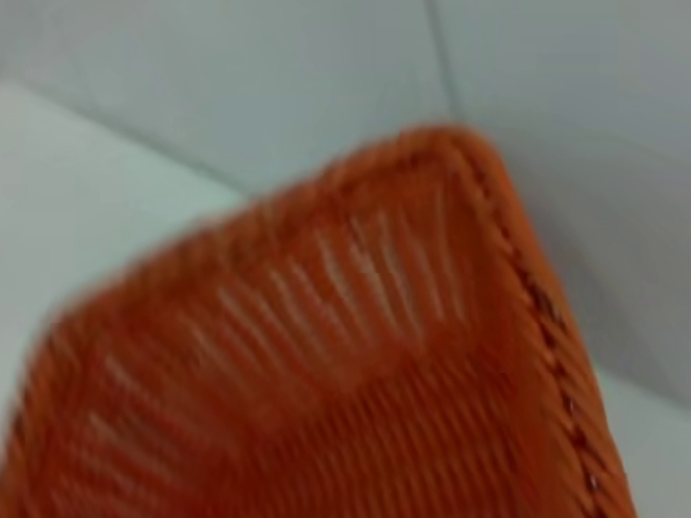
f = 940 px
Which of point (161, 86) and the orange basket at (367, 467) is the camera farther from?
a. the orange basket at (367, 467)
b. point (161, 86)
b.
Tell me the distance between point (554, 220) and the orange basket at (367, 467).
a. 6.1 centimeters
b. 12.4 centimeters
b.
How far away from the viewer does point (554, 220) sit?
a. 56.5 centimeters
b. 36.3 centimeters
b.
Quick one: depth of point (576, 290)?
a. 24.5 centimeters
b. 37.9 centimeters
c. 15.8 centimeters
b.
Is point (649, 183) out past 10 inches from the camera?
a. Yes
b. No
a.
